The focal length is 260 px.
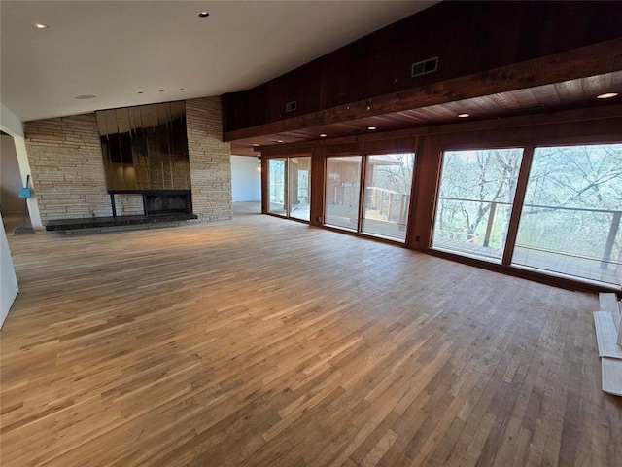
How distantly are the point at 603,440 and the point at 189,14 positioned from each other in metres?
4.48

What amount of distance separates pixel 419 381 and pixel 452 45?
3526 mm

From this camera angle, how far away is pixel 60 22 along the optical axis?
217 centimetres

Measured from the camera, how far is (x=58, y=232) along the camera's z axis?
5996 millimetres

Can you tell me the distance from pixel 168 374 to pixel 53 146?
6962 millimetres

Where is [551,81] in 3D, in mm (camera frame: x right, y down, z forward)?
(2248, -1422, 2449)

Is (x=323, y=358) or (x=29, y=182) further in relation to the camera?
(x=29, y=182)

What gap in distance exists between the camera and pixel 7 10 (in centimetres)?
185

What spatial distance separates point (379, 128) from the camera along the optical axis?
518 cm

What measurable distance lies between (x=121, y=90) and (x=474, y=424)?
6365 mm

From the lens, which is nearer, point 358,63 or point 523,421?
point 523,421

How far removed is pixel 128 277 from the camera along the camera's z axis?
143 inches

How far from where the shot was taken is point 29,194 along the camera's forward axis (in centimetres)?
578

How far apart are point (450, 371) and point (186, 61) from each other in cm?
490

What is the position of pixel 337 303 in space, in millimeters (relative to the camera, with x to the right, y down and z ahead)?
(314, 815, 3074)

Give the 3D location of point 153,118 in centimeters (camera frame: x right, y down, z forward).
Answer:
(-399, -291, 662)

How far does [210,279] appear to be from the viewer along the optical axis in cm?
365

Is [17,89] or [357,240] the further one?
[357,240]

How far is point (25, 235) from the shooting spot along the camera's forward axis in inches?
223

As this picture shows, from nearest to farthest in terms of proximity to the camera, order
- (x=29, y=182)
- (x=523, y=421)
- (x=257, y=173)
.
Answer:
(x=523, y=421) < (x=29, y=182) < (x=257, y=173)

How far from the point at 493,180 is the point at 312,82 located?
145 inches

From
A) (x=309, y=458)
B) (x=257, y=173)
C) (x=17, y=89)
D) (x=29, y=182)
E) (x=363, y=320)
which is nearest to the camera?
(x=309, y=458)

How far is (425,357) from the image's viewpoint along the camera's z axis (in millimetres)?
2193
